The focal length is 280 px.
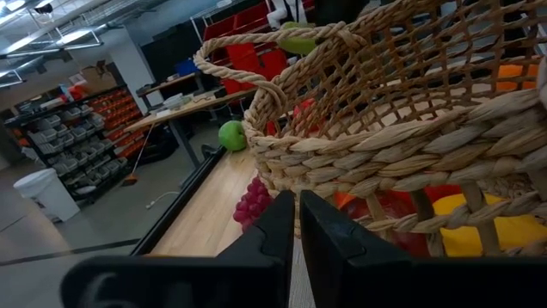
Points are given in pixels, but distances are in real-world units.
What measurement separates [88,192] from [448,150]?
164.09 inches

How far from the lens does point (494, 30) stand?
0.872 ft

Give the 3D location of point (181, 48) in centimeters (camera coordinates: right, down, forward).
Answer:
(-151.9, -174.5, 462.1)

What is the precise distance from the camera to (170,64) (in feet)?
15.358

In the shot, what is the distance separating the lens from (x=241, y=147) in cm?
75.4

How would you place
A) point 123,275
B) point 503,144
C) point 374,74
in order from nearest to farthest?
1. point 123,275
2. point 503,144
3. point 374,74

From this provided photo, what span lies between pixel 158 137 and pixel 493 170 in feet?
14.655

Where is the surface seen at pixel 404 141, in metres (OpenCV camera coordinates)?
(0.053, -0.005, 0.111)

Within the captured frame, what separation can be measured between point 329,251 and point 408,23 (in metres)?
0.320

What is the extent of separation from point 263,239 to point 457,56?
33.3 centimetres

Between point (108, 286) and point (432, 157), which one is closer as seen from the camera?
point (108, 286)

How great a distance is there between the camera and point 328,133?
0.319 m

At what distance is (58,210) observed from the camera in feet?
10.378

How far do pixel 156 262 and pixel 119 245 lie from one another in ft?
8.826

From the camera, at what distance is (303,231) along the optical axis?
97 mm

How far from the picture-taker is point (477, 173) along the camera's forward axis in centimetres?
10.5

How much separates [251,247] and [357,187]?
0.083m

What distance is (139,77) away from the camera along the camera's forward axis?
4.865 meters

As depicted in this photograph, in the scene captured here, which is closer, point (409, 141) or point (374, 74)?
point (409, 141)

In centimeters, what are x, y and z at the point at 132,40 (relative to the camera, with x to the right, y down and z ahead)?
(-242.4, -193.7, 476.6)

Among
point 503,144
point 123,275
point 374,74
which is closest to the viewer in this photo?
point 123,275

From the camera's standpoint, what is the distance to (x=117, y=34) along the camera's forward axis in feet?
15.550

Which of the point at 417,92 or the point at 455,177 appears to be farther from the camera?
the point at 417,92
